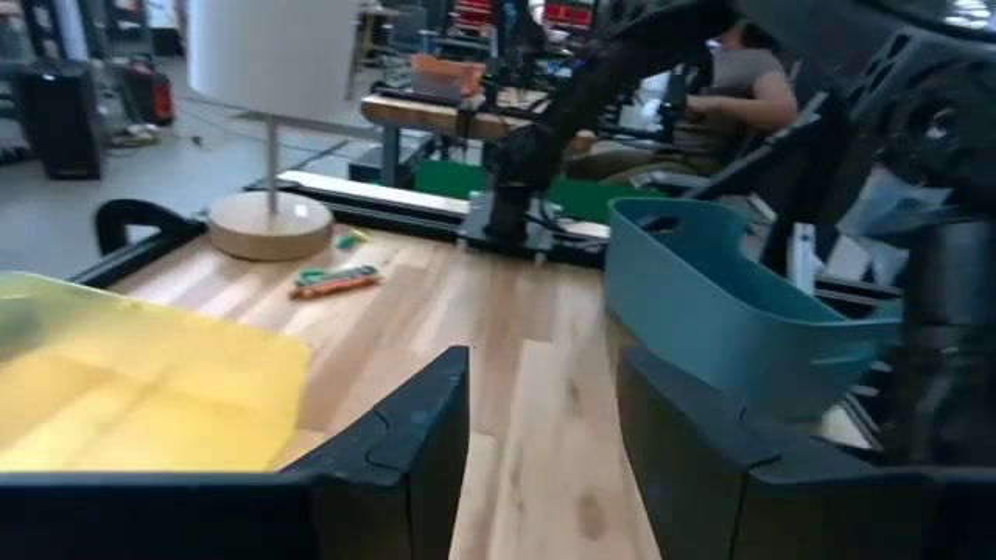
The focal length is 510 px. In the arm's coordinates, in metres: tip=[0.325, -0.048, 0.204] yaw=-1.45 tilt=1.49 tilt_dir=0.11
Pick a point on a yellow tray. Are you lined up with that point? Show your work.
Yellow tray: at (140, 388)
Going straight down, the gripper lands: below the image
Offset right in the image ~ -0.256 m
Offset up in the image ~ 0.219 m
Image right, in the arm's axes = (cos(yaw), sin(yaw)) = (cos(-1.45), sin(-1.45)) = (0.121, -0.993)
Image up, in the arm's axes = (-sin(yaw), cos(yaw)) = (0.993, 0.121)
Move = offset right * image right + offset up * image up = -0.256 * (0.121, -0.993) + 0.219 * (0.993, 0.121) = (0.186, 0.281) m
New position = tip + move = (0.325, -0.048) + (0.186, 0.281) = (0.511, 0.233) m
Distance to move = sqrt(0.186**2 + 0.281**2) = 0.337 m
Lined up (within 0.02 m)? 0.337 >= 0.02, so no
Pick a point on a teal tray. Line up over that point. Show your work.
Teal tray: at (732, 304)
Going straight down, the gripper lands: below the image
Offset right in the image ~ 0.183 m
Offset up in the image ~ 0.258 m
Image right, in the arm's axes = (cos(yaw), sin(yaw)) = (cos(-1.45), sin(-1.45)) = (0.121, -0.993)
Image up, in the arm's axes = (-sin(yaw), cos(yaw)) = (0.993, 0.121)
Move = offset right * image right + offset up * image up = 0.183 * (0.121, -0.993) + 0.258 * (0.993, 0.121) = (0.278, -0.151) m
New position = tip + move = (0.325, -0.048) + (0.278, -0.151) = (0.603, -0.199) m
Distance to move = sqrt(0.278**2 + (-0.151)**2) = 0.316 m
Lined up before the move (within 0.02 m)? 0.316 >= 0.02, so no
